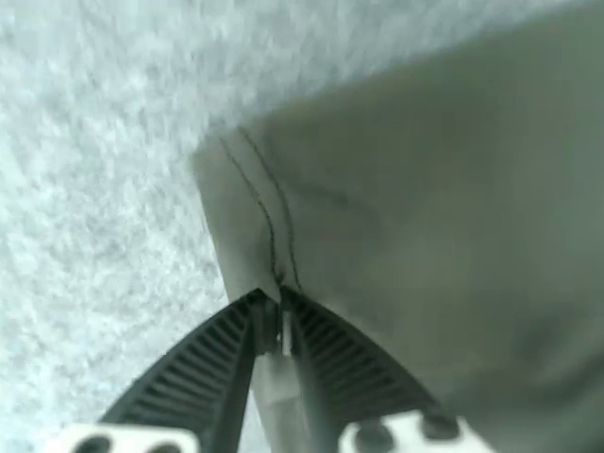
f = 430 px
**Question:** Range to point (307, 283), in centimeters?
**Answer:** 13.9 cm

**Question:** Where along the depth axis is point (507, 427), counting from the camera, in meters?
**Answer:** 0.147 m

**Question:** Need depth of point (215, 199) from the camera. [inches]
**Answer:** 5.3 in

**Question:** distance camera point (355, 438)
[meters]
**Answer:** 0.073 m

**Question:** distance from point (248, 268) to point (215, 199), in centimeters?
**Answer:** 2.5 cm

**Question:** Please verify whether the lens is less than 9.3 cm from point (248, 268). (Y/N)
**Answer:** N

